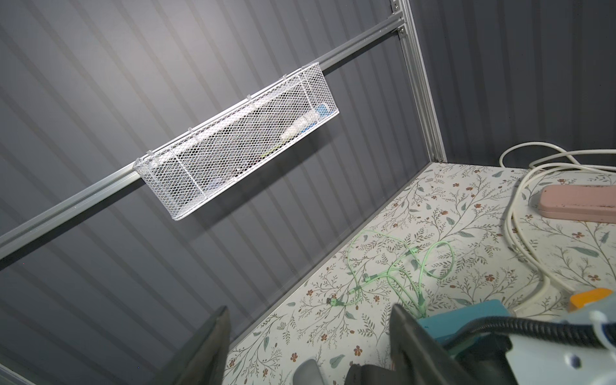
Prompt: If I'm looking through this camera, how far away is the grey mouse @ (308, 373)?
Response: Looks like 404 millimeters.

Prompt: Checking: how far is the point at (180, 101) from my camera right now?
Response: Estimated at 450 millimeters.

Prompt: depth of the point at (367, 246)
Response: The point at (367, 246) sits about 617 millimeters away.

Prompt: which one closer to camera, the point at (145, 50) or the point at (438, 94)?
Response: It looks like the point at (145, 50) is nearer.

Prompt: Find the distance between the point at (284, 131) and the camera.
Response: Its depth is about 471 millimeters.

